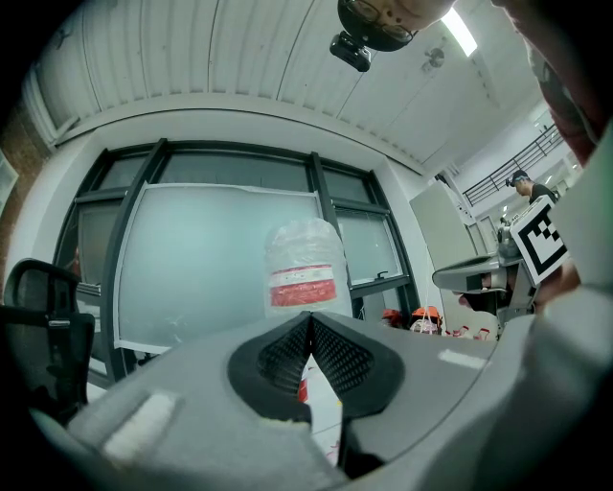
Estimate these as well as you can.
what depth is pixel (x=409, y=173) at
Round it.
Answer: 1.9m
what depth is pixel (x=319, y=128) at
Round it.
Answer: 1.3m
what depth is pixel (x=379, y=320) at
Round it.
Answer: 1.5m
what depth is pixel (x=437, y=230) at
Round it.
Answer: 1.1m
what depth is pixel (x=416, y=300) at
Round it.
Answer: 1.2m
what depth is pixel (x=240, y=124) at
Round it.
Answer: 1.0m
